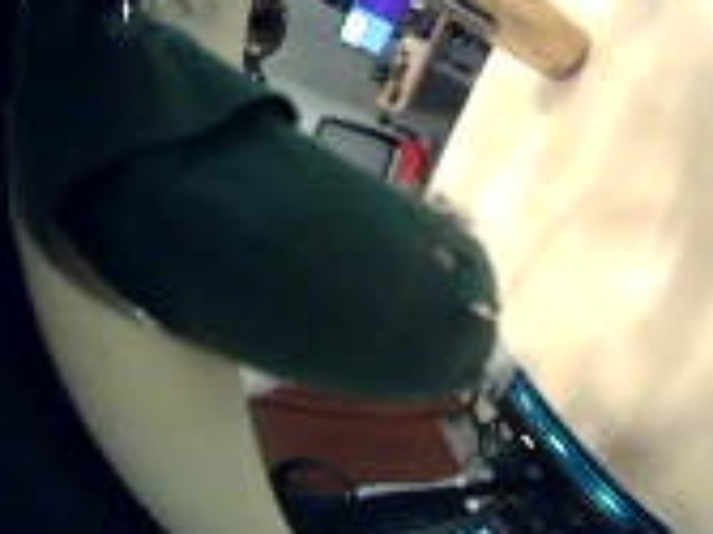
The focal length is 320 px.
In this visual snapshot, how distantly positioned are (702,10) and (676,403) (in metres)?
0.427

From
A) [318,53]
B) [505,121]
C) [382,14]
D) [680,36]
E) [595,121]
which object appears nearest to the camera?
[680,36]

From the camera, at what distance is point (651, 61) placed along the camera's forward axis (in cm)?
19.8

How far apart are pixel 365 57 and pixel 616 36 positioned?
7.662 ft

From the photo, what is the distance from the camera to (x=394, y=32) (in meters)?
1.901

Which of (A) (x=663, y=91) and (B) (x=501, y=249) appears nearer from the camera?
(A) (x=663, y=91)

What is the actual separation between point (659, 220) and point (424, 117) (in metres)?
2.436

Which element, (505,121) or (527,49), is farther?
(505,121)

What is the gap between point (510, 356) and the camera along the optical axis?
49.1 centimetres

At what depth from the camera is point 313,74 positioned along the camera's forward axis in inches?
91.79

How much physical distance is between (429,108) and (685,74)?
240.9cm

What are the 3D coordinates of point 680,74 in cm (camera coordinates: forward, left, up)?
(16.3, -30.4, 17.6)

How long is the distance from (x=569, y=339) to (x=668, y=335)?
0.417ft

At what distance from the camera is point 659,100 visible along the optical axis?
194 mm

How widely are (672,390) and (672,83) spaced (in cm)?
32.2

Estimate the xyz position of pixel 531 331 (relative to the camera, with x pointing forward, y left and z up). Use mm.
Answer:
(401, -208, -96)

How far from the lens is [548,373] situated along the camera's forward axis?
36.5cm

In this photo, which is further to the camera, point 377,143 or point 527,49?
point 377,143

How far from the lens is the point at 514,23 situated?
0.974 feet

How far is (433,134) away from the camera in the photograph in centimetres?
243.0

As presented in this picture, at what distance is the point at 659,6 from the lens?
0.563 feet

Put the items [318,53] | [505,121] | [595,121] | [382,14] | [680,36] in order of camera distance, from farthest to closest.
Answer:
[318,53]
[382,14]
[505,121]
[595,121]
[680,36]

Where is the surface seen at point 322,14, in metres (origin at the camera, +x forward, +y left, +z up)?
(2.077, 0.462, 1.650)
